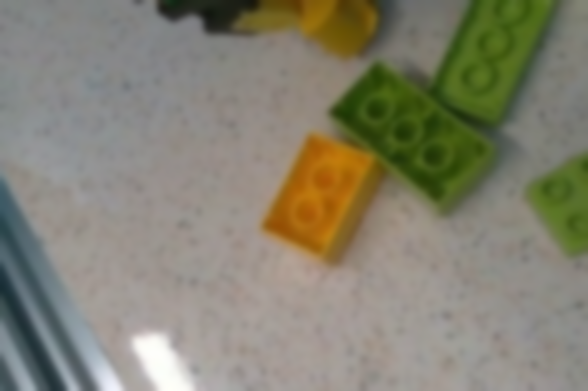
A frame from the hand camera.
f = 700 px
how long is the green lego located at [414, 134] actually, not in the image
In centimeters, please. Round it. About 7 cm
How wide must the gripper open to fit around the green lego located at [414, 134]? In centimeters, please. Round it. About 3 cm
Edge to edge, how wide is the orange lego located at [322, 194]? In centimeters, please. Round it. About 4 cm
